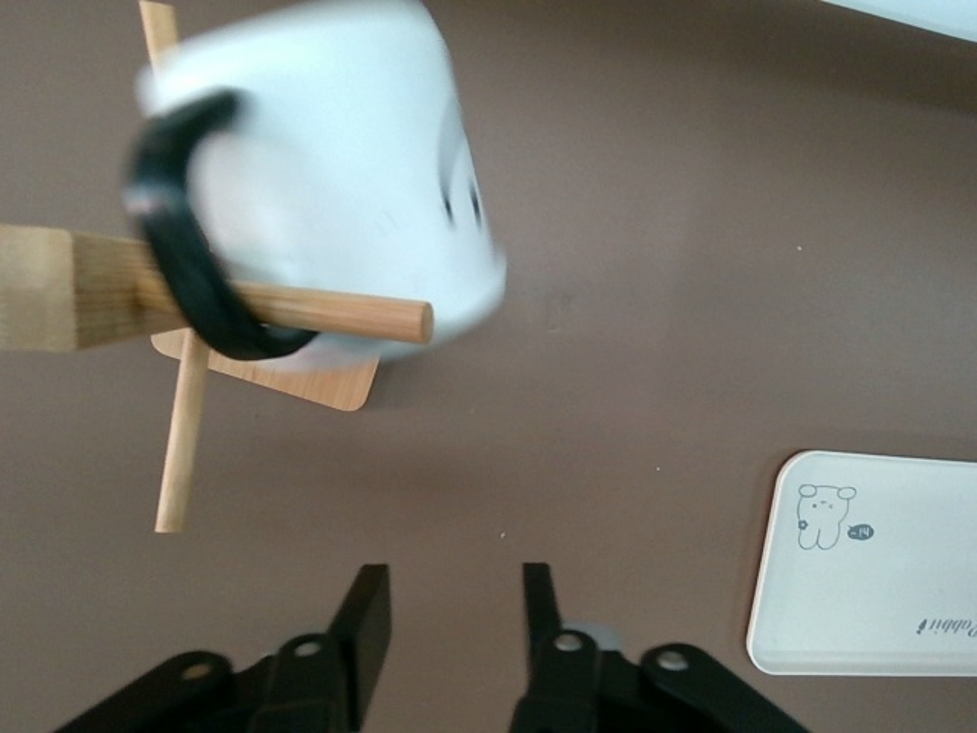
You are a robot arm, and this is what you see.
1. I'm aiming for the black loop handle: left or right from here?
Left.
2. What three-part shift, in the hand's frame, reaches the cup?
Left 4.0 cm, then up 12.0 cm, then forward 0.2 cm.
3. At what distance from the camera does the black loop handle appear?
Approximately 12.0 cm.
4. Vertically, in the tool's frame, how far is it from the tool tip's line to the black loop handle?
Up 10.1 cm.
